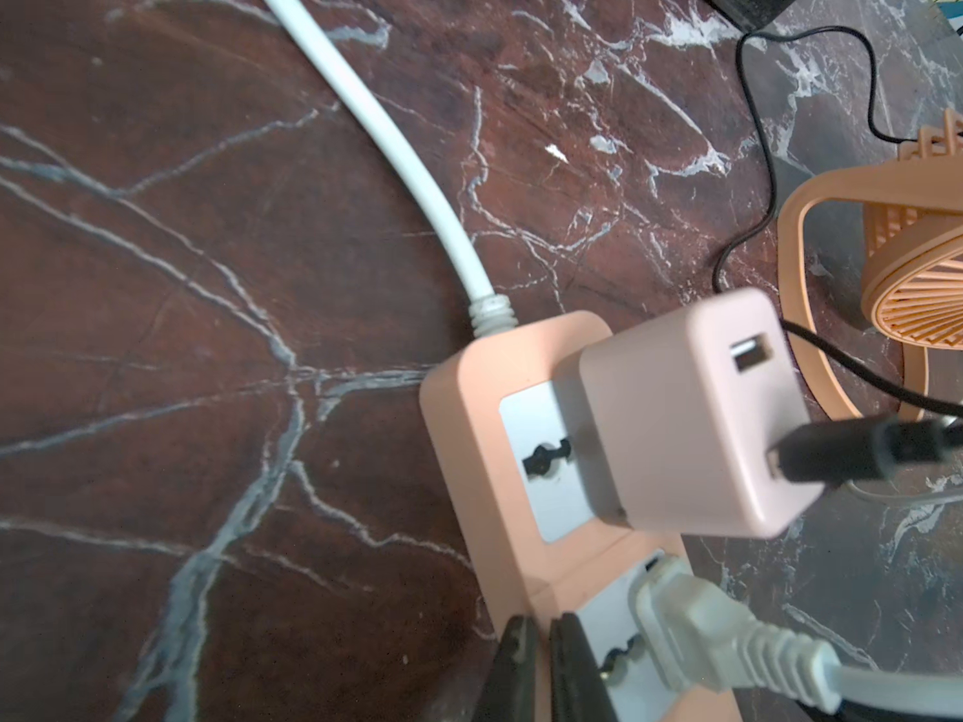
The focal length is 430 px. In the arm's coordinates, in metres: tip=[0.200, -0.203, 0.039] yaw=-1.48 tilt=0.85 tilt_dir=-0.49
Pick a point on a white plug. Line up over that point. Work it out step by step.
White plug: at (685, 624)
Spot straight below the gripper: (537, 630)
Error right in the image ≈ 0.031 m
Error up in the image ≈ 0.000 m
Image right, in the arm's axes = (cos(yaw), sin(yaw)) = (cos(-1.48), sin(-1.48)) = (0.091, -0.996)
Image up, in the arm's axes = (-sin(yaw), cos(yaw)) = (0.996, 0.091)
Move = error right · image right + error up · image up = 0.031 · (0.091, -0.996) + 0.000 · (0.996, 0.091) = (0.003, -0.031) m
Target = tip + move = (0.200, -0.203) + (0.003, -0.031) = (0.203, -0.234) m
Length of the move = √(0.003² + (-0.031)²) = 0.031 m
Lined up before the move (within 0.02 m)? 0.031 ≥ 0.02, so no
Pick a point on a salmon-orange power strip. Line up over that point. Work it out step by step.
Salmon-orange power strip: at (458, 402)
Spot straight below the gripper: (537, 630)
Error right in the image ≈ -0.018 m
Error up in the image ≈ 0.047 m
Image right, in the arm's axes = (cos(yaw), sin(yaw)) = (cos(-1.48), sin(-1.48)) = (0.091, -0.996)
Image up, in the arm's axes = (-sin(yaw), cos(yaw)) = (0.996, 0.091)
Move = error right · image right + error up · image up = -0.018 · (0.091, -0.996) + 0.047 · (0.996, 0.091) = (0.045, 0.022) m
Target = tip + move = (0.200, -0.203) + (0.045, 0.022) = (0.245, -0.181) m
Length of the move = √(0.045² + 0.022²) = 0.050 m
Lined up before the move (within 0.02 m)? 0.050 ≥ 0.02, so no
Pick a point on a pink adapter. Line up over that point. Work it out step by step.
Pink adapter: at (693, 415)
Spot straight below the gripper: (537, 630)
Error right in the image ≈ 0.008 m
Error up in the image ≈ 0.040 m
Image right, in the arm's axes = (cos(yaw), sin(yaw)) = (cos(-1.48), sin(-1.48)) = (0.091, -0.996)
Image up, in the arm's axes = (-sin(yaw), cos(yaw)) = (0.996, 0.091)
Move = error right · image right + error up · image up = 0.008 · (0.091, -0.996) + 0.040 · (0.996, 0.091) = (0.041, -0.004) m
Target = tip + move = (0.200, -0.203) + (0.041, -0.004) = (0.241, -0.207) m
Length of the move = √(0.041² + (-0.004)²) = 0.041 m
Lined up before the move (within 0.02 m)? 0.041 ≥ 0.02, so no
